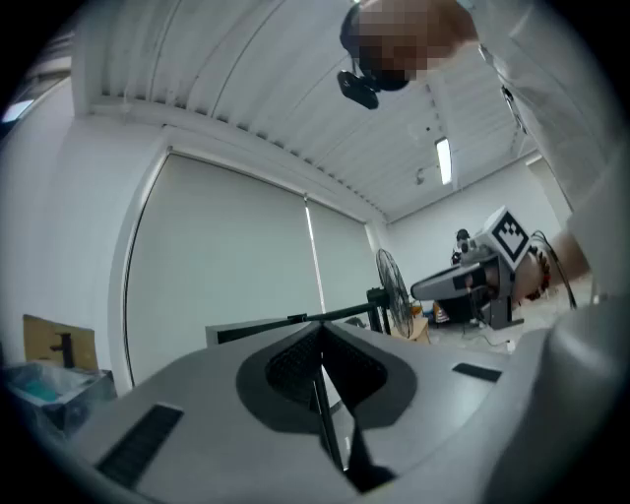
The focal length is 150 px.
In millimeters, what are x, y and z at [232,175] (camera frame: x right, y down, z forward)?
(-943, -846, 1431)

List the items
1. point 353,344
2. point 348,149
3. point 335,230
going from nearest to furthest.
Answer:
point 353,344
point 348,149
point 335,230

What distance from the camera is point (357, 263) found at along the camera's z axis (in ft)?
8.465

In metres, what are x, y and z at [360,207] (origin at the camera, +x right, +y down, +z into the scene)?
(0.916, -0.921, 2.974)

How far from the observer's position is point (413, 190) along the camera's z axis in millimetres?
2952

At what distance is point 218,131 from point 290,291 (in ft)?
6.127

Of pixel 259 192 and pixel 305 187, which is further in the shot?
pixel 305 187

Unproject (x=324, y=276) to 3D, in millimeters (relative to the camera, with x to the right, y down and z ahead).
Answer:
(94, 321, 1873)

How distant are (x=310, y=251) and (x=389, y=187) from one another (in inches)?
90.26

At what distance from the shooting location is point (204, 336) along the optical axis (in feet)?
2.695

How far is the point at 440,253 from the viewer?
2.926 m

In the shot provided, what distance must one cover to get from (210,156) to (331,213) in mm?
1943

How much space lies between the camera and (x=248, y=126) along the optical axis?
1315 millimetres

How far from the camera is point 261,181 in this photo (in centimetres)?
169.3

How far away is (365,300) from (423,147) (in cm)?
277.1

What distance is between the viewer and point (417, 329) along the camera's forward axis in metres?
1.569

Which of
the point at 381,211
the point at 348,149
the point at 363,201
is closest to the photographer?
the point at 348,149

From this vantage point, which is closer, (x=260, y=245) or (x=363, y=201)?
(x=260, y=245)

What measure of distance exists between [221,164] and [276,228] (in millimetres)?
951

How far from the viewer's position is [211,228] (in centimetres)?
111.6

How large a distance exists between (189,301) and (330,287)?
59.17 inches

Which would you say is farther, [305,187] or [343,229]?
[343,229]

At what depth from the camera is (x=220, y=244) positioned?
3.751ft
